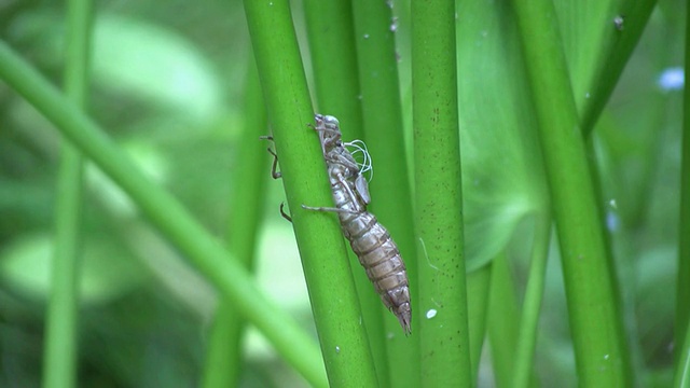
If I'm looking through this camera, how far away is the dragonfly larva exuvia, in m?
0.219
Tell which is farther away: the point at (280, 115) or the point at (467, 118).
point at (467, 118)
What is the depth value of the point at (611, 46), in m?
0.239
